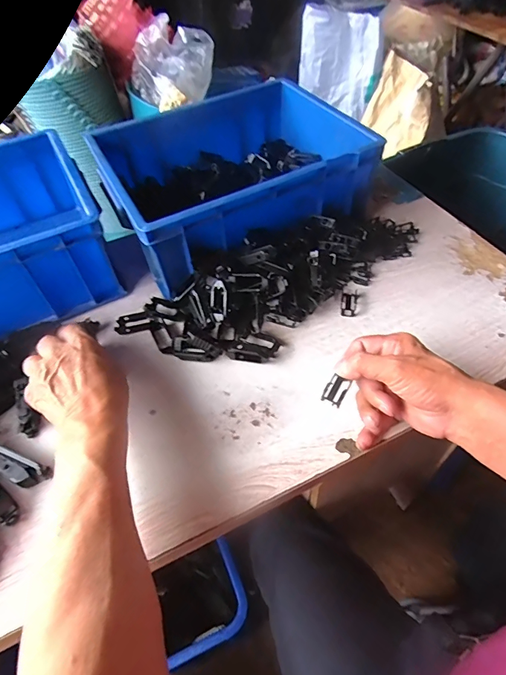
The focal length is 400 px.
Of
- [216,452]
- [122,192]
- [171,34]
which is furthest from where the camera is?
[171,34]

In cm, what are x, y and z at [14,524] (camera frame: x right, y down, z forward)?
(-22.2, 17.4, 37.4)

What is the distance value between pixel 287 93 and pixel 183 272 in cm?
38.1

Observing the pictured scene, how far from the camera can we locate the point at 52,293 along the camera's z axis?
19.43 inches

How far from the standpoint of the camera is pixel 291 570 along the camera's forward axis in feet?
1.78

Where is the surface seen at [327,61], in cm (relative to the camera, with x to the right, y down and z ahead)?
(33.5, -124.0, 180.6)

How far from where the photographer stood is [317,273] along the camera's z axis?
0.52 m

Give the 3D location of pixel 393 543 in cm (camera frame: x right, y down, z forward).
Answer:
(36.5, 53.2, 104.0)

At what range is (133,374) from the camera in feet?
1.55

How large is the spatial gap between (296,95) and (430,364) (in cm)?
51.8

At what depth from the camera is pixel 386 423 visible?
0.40 metres

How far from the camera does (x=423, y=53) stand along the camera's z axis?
4.752 ft

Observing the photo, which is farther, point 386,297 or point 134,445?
point 386,297

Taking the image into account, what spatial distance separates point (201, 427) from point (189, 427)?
1.3 cm

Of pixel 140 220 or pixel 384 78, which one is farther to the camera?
pixel 384 78

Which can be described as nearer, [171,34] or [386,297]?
[386,297]

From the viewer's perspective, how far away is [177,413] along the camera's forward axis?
1.429 feet

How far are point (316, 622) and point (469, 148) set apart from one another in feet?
3.15

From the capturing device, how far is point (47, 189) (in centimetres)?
64.6

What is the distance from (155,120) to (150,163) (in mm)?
64

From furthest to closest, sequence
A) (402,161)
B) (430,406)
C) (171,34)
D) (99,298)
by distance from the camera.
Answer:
1. (171,34)
2. (402,161)
3. (99,298)
4. (430,406)

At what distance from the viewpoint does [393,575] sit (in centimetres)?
101.0

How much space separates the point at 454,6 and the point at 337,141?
4.400 feet
